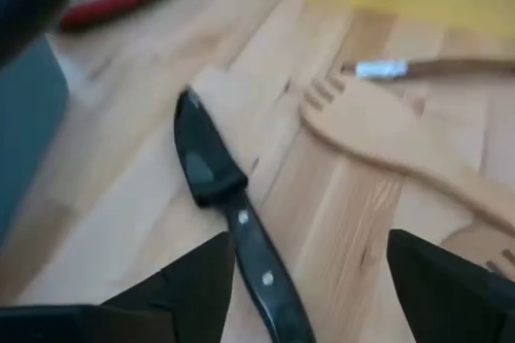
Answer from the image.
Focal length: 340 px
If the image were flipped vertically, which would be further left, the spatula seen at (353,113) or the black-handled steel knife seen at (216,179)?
the black-handled steel knife
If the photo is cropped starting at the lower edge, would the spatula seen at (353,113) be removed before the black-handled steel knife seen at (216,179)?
no
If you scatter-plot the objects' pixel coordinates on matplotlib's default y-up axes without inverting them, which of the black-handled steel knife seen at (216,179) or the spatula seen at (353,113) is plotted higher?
the black-handled steel knife
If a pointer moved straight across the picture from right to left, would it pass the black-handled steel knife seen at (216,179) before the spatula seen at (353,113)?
no
